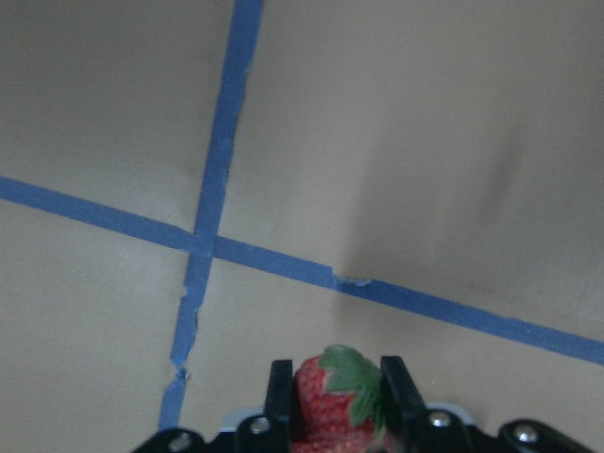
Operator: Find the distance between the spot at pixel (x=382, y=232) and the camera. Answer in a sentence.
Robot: It's 17.1 cm away.
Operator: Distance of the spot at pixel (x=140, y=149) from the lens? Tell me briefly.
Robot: Roughly 16.9 cm from the viewpoint.
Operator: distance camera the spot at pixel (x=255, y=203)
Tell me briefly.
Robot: 17.2 cm, roughly.
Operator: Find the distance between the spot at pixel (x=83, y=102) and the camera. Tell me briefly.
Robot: About 16.5 cm.
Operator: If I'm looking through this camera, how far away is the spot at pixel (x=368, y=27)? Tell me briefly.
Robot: Approximately 14.8 cm.
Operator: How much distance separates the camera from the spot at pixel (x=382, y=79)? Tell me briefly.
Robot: About 15.3 cm.
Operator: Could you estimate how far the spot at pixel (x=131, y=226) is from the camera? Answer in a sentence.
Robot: It's roughly 18.0 cm from the lens.
